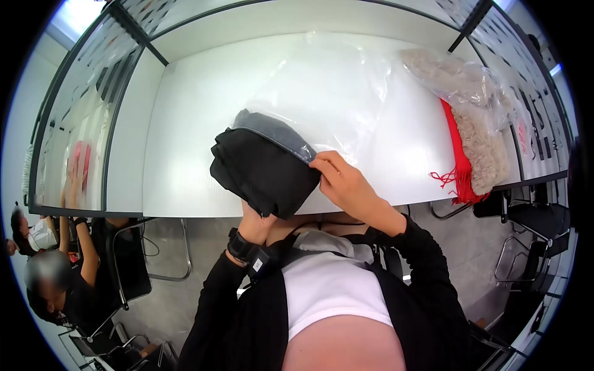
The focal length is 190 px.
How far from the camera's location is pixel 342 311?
0.578ft

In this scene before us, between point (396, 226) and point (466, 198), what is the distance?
0.277 meters

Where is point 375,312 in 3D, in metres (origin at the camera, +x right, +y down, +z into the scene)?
(0.095, 0.148, 0.166)

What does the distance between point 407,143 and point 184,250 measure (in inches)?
49.44

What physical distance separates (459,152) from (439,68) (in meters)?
0.227

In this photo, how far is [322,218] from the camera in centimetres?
62.8

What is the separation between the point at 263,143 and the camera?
0.996 feet

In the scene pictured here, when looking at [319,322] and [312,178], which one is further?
[312,178]

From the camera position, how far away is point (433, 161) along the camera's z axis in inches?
13.85

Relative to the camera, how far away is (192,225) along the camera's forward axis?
41.01 inches

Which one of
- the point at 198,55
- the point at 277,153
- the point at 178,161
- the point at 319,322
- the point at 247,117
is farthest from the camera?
the point at 198,55

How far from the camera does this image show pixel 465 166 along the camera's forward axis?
1.045ft

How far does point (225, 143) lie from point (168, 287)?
129.0 cm

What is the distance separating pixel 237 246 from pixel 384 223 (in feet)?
0.805

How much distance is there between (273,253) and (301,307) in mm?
125

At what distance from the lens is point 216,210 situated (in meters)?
0.369

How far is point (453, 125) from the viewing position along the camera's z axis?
33.2cm

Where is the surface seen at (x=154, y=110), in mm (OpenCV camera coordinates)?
(-405, -214, 420)

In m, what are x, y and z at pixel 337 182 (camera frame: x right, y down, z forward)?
(0.063, -0.001, 0.257)

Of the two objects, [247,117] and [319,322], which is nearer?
[319,322]

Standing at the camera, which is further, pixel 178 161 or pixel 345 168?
pixel 178 161

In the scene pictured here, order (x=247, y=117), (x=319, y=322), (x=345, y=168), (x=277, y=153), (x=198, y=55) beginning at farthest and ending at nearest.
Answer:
(x=198, y=55)
(x=247, y=117)
(x=277, y=153)
(x=345, y=168)
(x=319, y=322)

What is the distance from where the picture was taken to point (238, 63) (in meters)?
0.415
